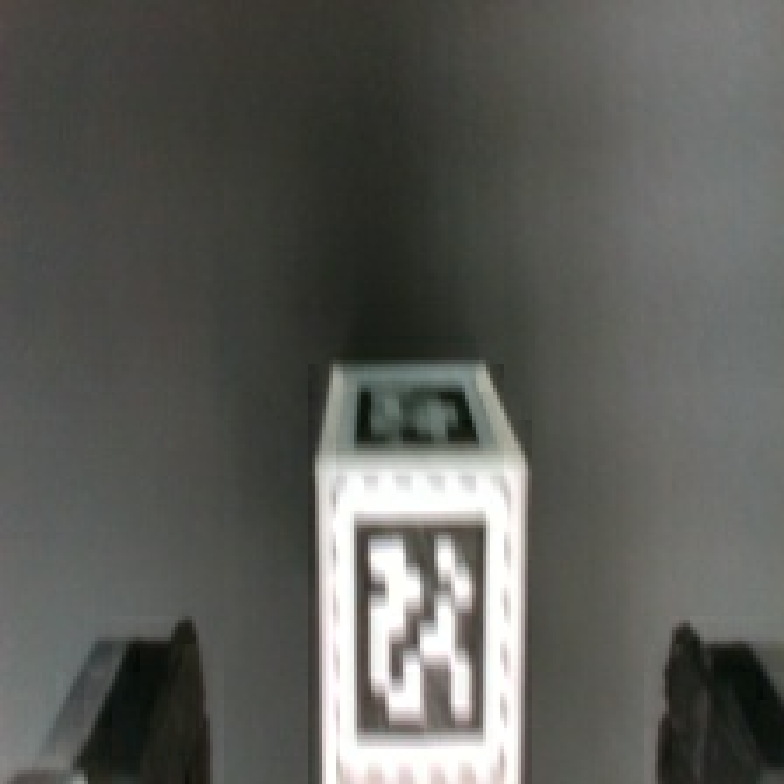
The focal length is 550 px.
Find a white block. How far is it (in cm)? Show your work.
Pixel: (421, 470)
Edges: (320, 574), (523, 574)
Size in pixels = 523 - 320 = 203 px
Physical size: about 3.0 cm
Distance from the camera = focal length * physical size / size in pixels = 550 * 3.0 / 203 = 8.1 cm
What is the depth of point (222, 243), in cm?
10.6
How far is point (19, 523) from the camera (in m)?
0.111
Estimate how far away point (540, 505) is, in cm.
11.6
